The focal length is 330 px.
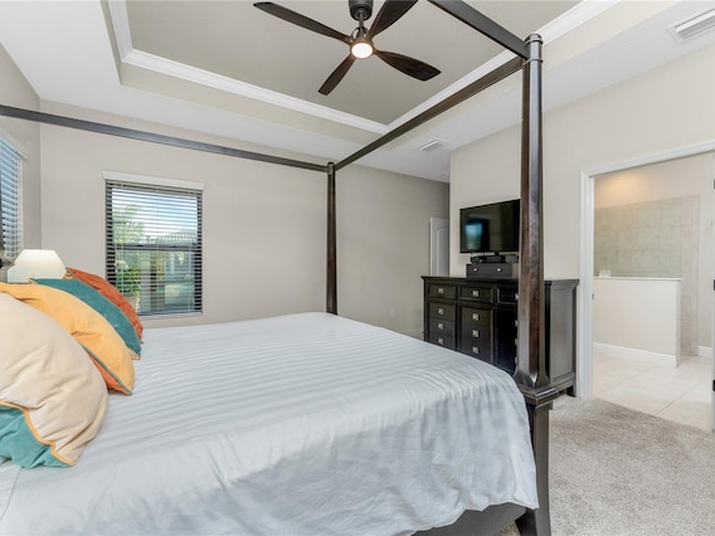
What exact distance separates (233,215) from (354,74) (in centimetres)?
202

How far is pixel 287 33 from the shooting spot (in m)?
2.54

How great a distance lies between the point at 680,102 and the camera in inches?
92.6

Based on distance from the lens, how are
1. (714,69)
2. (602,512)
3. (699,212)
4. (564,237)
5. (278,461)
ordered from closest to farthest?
(278,461) → (602,512) → (714,69) → (564,237) → (699,212)

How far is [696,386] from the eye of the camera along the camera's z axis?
120 inches

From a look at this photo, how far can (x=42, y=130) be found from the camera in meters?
3.07

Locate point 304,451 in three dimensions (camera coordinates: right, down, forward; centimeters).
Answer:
(-14, 48, 89)

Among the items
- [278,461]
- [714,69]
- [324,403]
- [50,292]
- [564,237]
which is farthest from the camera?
[564,237]

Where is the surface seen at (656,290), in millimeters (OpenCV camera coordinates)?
(3585, 263, 3865)

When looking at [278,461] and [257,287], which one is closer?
[278,461]

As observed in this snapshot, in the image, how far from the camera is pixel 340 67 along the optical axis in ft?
7.32

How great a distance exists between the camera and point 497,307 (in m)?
3.06

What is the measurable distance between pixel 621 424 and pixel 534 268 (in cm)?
198

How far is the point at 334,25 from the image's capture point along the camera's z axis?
2500 millimetres

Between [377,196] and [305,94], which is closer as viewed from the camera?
[305,94]

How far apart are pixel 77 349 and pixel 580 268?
11.3 ft

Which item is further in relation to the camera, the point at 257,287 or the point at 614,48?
the point at 257,287

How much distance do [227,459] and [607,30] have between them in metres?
3.13

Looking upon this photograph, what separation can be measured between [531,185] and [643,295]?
395 centimetres

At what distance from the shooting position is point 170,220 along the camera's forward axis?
3.65 metres

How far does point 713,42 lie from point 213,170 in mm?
4353

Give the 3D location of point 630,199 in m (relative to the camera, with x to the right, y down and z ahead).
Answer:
(3.87, -0.97, 4.59)

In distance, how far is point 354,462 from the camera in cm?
94
